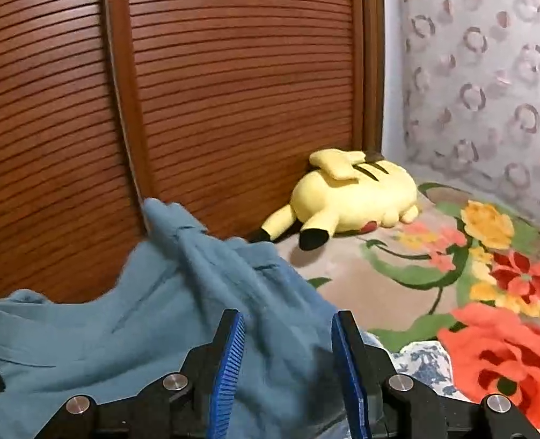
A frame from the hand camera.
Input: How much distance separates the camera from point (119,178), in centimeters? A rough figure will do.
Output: 73
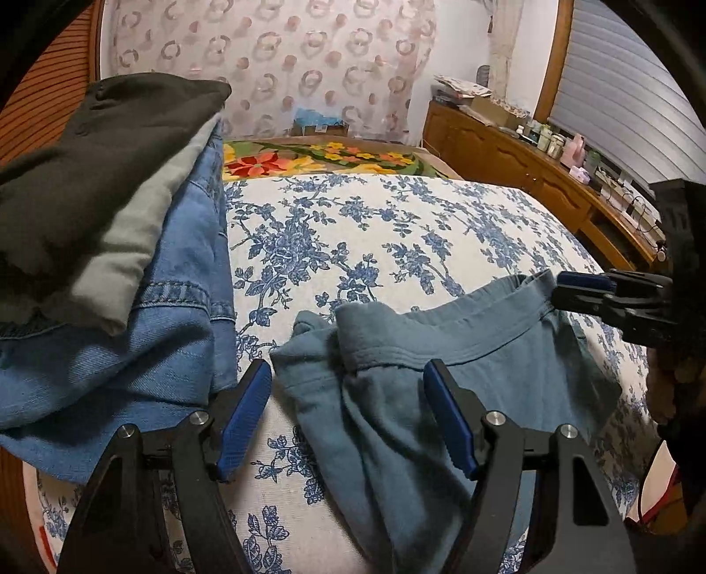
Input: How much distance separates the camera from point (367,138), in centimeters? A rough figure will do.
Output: 190
